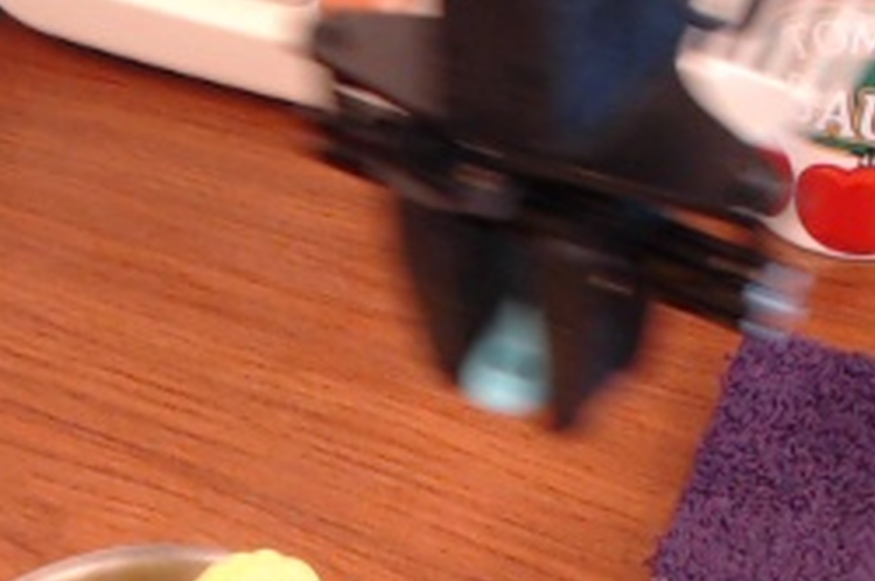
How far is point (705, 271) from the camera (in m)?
0.373
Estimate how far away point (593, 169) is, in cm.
36.5
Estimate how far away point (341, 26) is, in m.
0.397
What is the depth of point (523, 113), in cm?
36.4
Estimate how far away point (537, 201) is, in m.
0.388
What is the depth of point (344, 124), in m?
0.407
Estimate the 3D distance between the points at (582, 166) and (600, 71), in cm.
1.6
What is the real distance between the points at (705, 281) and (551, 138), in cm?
3.8
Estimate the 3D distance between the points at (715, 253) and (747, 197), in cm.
2.0
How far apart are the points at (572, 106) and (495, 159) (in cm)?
1.9
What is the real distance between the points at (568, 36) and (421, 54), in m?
0.048
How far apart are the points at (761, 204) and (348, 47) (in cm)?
8.7
